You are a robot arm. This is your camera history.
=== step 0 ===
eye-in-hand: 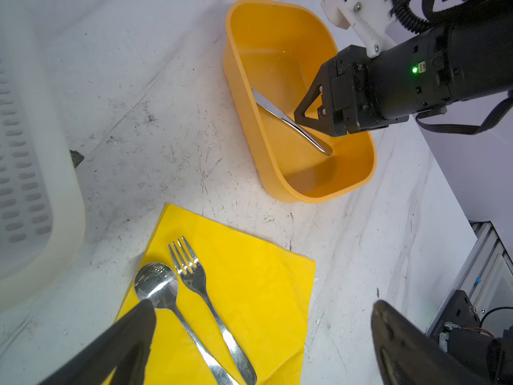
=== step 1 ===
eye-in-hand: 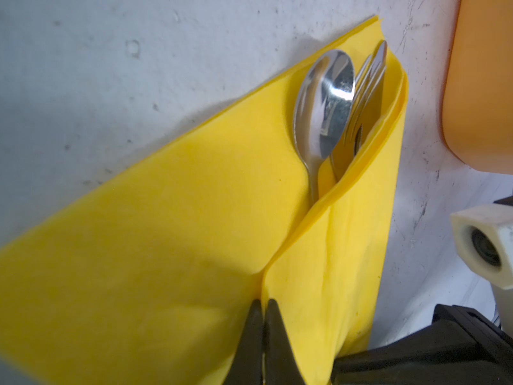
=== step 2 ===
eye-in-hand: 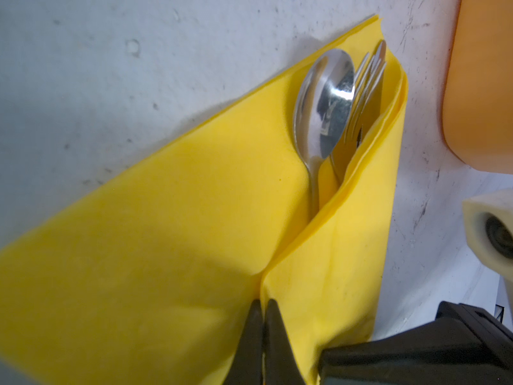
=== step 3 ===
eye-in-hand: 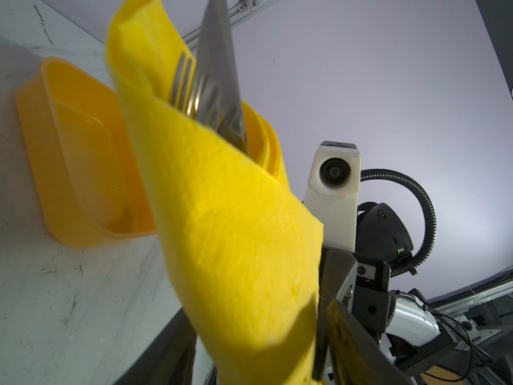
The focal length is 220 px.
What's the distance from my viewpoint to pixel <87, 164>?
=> 35.2 cm
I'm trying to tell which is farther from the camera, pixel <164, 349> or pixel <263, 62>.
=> pixel <263, 62>
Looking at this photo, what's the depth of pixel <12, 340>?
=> 20.4 cm
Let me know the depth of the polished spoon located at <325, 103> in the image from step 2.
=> 8.7 cm
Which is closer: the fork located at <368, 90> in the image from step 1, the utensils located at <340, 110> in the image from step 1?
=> the utensils
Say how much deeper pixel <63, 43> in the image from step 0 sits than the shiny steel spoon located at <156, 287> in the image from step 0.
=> 3.1 cm
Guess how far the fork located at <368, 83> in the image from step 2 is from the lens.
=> 11.4 cm
